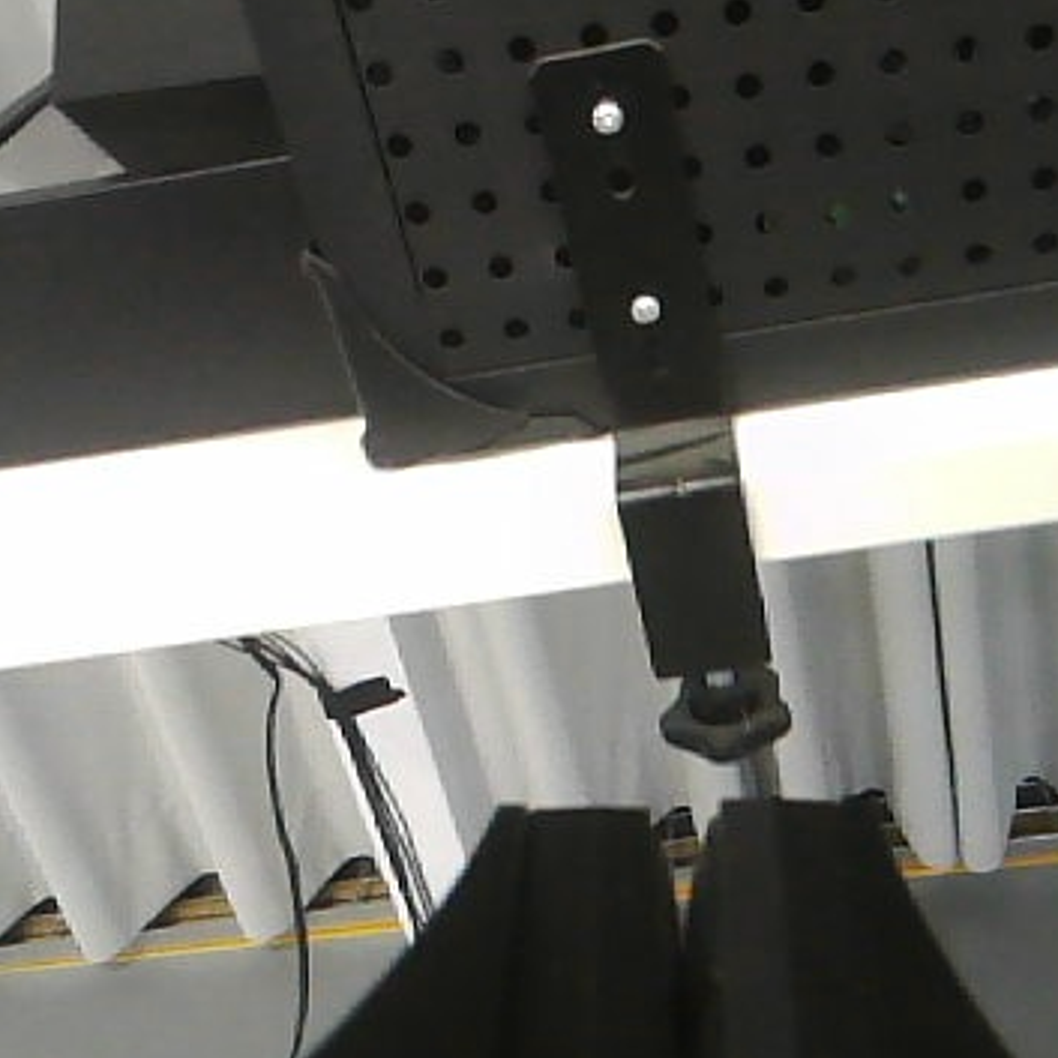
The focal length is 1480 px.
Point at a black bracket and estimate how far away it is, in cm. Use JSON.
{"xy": [606, 100], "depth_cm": 33.2}
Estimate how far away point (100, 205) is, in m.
0.381
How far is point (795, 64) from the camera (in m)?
0.331
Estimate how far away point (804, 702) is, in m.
1.284
